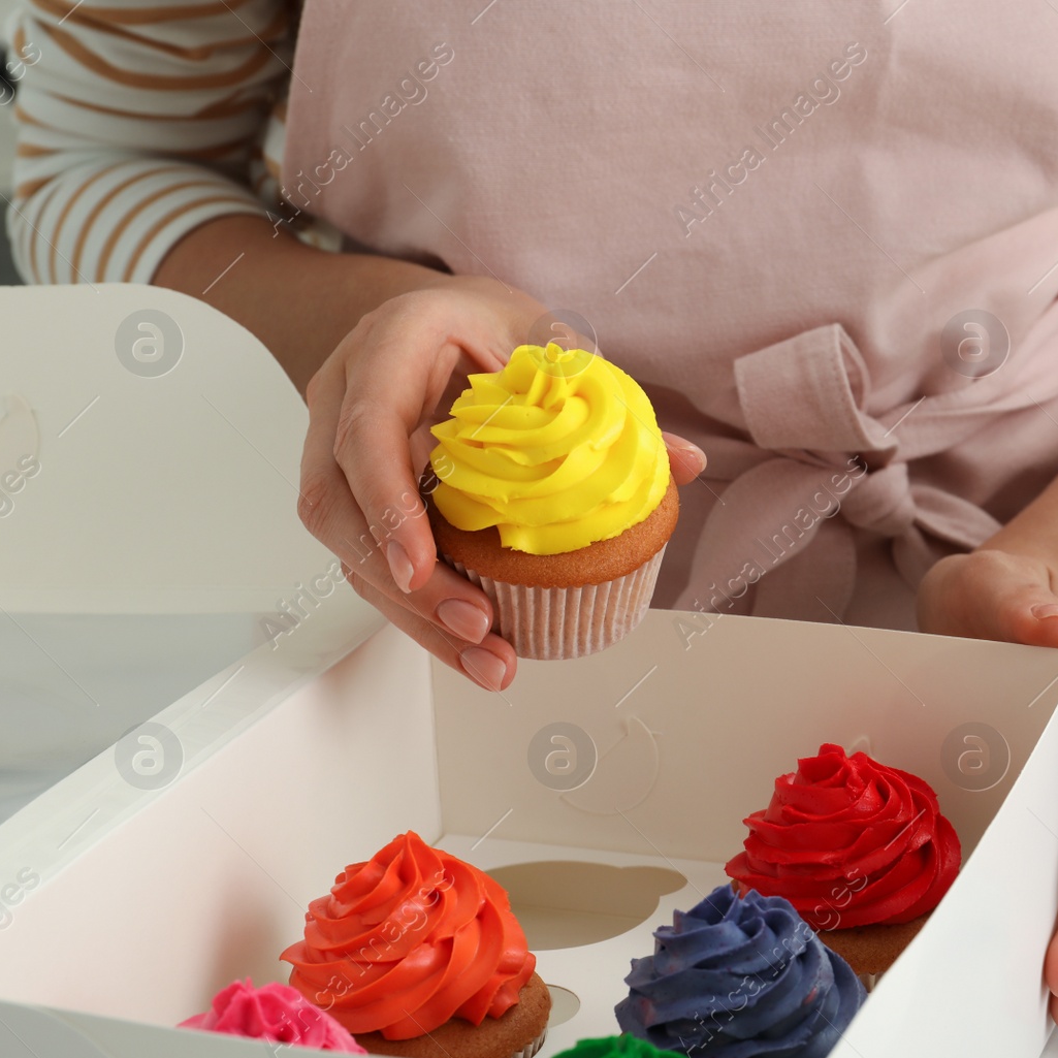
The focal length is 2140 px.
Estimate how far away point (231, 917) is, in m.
0.574
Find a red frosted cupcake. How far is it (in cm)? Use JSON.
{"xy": [424, 960], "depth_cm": 55.5}
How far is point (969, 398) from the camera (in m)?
0.748
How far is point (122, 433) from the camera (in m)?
0.719
